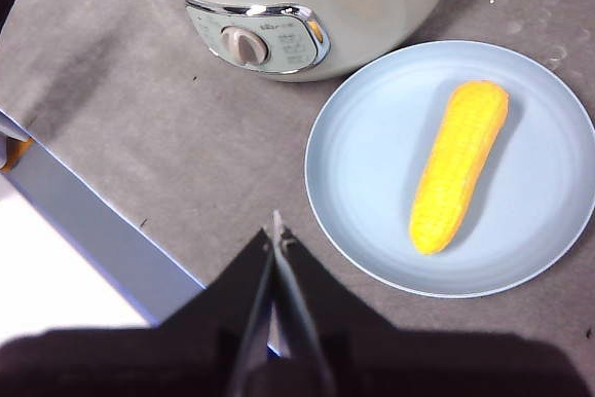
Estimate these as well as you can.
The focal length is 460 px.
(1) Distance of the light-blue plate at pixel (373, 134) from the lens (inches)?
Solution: 15.1
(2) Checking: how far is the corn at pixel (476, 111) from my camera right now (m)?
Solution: 0.324
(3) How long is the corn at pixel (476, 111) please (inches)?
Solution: 5.1
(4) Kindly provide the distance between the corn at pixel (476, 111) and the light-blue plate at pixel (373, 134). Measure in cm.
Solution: 8.4
